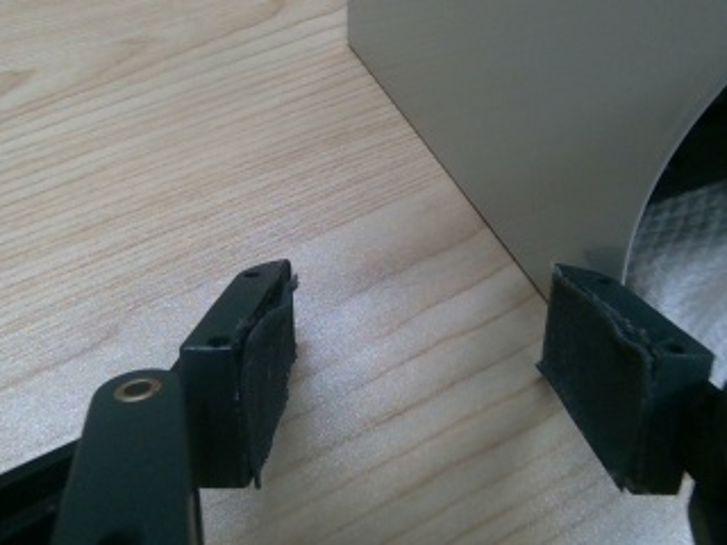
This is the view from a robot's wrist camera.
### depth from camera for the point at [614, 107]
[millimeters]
About 69mm.

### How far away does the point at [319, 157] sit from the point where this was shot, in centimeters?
About 13.8cm.

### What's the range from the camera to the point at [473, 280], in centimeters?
About 12.1cm.

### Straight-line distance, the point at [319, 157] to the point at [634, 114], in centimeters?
About 8.7cm.

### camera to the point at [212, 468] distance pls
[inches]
About 2.7in.

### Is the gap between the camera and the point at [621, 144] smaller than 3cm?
No.

